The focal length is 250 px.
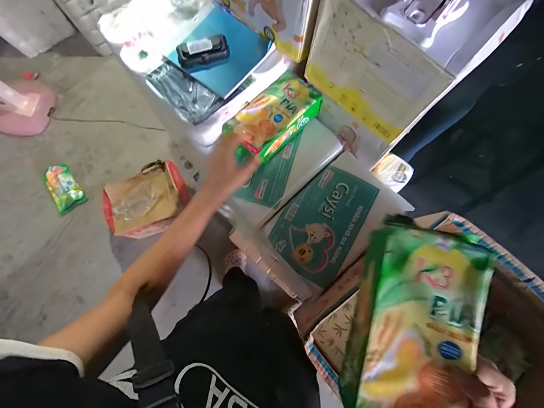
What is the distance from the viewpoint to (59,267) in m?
1.382

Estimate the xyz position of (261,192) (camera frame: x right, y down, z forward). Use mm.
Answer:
(-25, -28, 603)

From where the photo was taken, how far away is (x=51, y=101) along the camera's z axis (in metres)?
1.520

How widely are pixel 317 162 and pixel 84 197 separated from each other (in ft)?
4.642

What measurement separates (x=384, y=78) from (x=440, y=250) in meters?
0.310

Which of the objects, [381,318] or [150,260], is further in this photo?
[150,260]

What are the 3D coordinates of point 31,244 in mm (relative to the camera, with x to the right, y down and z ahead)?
(-1280, 215, 1350)

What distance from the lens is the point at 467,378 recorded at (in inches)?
9.37

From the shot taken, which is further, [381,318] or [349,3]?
[349,3]

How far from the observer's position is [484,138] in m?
1.159

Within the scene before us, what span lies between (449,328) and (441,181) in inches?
53.83

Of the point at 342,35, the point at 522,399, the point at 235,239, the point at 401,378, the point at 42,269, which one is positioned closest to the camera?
the point at 401,378

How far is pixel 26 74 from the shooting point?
163.8 cm

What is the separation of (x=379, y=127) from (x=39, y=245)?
173.1cm

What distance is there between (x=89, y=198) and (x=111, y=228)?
424 mm

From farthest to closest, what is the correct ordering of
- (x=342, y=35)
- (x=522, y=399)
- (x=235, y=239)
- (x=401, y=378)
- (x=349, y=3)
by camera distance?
(x=235, y=239) → (x=522, y=399) → (x=342, y=35) → (x=349, y=3) → (x=401, y=378)

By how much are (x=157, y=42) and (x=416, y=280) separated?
682 millimetres

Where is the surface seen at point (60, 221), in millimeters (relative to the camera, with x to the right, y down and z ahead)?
(-1154, 95, 1383)

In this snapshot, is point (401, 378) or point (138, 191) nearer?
point (401, 378)

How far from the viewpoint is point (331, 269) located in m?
0.595

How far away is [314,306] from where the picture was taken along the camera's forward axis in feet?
1.910

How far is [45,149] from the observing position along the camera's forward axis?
1.514m

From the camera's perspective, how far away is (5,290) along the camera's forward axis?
1345mm
